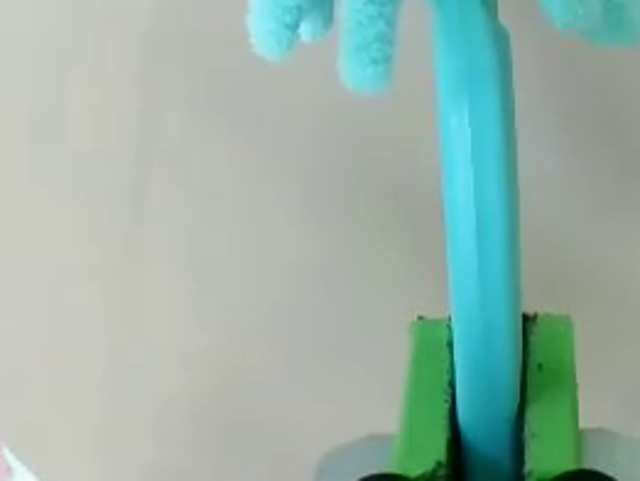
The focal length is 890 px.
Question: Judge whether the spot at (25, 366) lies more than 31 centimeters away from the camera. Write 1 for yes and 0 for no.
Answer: 1

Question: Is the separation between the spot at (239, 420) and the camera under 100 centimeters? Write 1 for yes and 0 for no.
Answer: 1

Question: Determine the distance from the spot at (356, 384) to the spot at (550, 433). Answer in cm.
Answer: 26.8 centimeters

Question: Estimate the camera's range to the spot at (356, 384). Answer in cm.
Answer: 37.9 centimeters

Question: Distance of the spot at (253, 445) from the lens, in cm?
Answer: 40.4 centimeters

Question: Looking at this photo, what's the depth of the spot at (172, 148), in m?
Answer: 0.382 meters

